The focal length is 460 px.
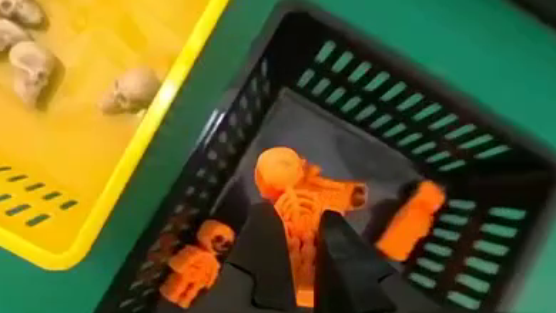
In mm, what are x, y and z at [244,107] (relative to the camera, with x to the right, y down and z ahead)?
(-12, -17, 160)

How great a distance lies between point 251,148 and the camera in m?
0.198

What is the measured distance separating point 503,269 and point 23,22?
8.06 inches

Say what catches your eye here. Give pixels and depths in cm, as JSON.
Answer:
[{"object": "black slotted bin", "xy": [515, 175], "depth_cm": 17.3}]

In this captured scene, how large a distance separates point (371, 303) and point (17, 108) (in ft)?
0.563

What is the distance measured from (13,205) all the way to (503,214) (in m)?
0.171

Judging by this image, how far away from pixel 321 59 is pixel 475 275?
95 millimetres

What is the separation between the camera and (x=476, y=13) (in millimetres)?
214

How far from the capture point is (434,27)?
21.1 centimetres

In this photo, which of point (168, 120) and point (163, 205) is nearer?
point (163, 205)

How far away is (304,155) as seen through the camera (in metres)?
0.201

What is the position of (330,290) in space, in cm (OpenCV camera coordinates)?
(0.8, 2.2, 7.4)

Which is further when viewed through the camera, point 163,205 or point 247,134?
point 247,134

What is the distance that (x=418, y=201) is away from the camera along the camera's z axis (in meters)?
0.196

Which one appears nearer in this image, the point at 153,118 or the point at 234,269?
the point at 234,269

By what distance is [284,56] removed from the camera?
0.171 meters

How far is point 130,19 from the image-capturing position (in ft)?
0.621

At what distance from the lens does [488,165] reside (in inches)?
7.07
